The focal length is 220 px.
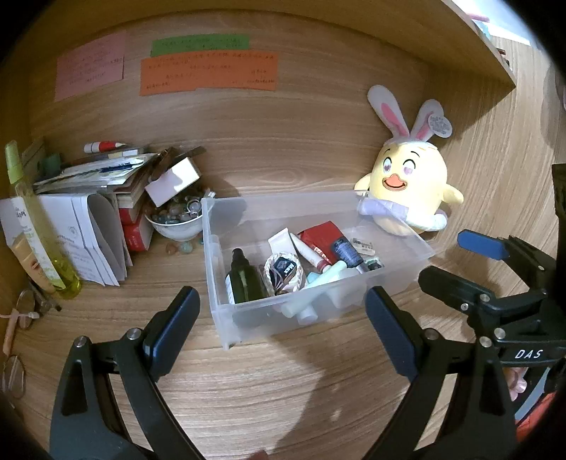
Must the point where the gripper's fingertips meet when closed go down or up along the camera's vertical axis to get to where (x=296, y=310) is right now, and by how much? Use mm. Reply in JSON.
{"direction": "down", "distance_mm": 37}

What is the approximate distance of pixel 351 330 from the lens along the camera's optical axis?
0.707 ft

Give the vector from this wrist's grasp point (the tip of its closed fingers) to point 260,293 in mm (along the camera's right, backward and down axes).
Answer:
(-21, -72, 28)

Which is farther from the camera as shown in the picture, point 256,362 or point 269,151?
point 269,151

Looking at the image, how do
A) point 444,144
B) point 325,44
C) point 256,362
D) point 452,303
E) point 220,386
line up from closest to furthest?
1. point 452,303
2. point 220,386
3. point 256,362
4. point 325,44
5. point 444,144

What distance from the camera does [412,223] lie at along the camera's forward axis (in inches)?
11.31

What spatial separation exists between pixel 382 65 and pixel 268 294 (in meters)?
0.421

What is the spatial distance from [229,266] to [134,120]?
265mm

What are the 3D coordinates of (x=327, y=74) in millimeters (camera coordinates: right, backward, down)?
(73, -283, -251)

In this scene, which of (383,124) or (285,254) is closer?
(285,254)

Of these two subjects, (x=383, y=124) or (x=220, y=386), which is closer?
(x=220, y=386)

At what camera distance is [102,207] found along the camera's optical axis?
0.178 m

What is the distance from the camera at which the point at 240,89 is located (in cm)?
27.0

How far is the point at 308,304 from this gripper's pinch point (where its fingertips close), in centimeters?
6.0

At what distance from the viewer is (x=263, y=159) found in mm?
349

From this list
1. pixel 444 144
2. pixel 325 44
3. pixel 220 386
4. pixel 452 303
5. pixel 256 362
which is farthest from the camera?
pixel 444 144

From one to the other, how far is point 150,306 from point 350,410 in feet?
0.784

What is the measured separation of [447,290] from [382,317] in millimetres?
51

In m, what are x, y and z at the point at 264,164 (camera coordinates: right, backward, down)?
(-0.031, -0.355, -0.109)

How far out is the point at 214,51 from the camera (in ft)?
0.725

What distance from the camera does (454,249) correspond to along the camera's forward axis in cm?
32.4

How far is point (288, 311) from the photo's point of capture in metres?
0.174

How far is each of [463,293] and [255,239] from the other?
27.1 centimetres

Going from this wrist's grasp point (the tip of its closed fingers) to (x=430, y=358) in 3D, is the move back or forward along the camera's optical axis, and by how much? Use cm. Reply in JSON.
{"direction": "back", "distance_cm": 8.0}

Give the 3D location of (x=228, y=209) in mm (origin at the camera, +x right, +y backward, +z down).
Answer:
(-70, -273, -25)

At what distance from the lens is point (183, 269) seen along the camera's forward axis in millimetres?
263

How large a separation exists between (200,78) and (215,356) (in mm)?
350
